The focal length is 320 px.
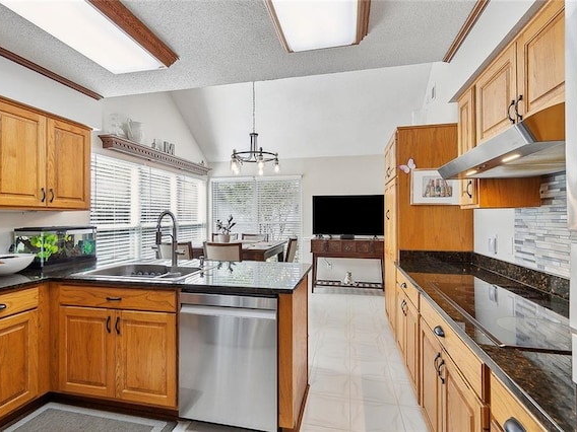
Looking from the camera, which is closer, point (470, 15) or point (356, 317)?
point (470, 15)

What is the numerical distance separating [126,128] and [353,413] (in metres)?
3.99

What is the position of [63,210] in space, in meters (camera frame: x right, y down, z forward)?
(-1.93, -0.05, 2.67)

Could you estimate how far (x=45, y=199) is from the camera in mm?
2472

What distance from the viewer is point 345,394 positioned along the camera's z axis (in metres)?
2.35

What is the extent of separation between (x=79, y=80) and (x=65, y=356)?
2.26 meters

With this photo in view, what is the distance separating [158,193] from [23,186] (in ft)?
8.57

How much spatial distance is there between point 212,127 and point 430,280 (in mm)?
4905

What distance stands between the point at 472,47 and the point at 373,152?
12.7 ft

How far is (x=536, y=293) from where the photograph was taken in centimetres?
181

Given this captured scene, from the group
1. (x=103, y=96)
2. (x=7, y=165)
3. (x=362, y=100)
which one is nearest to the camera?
(x=7, y=165)

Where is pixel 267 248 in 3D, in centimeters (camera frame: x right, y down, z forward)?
(-28, 44, 422)

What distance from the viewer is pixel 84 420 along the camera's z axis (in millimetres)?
1988

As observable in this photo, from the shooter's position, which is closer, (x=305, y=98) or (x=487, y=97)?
(x=487, y=97)

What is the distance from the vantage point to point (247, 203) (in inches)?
254

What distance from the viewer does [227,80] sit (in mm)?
2886

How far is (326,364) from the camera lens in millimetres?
2816

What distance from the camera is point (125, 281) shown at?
1974 mm

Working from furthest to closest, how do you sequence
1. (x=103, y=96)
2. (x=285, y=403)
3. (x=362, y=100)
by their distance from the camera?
(x=362, y=100) → (x=103, y=96) → (x=285, y=403)

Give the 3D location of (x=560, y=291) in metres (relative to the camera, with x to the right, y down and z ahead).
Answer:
(1.40, 0.39, 1.69)

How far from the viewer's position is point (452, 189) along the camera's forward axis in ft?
9.26

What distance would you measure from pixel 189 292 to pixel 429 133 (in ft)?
8.06

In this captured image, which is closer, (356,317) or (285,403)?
(285,403)
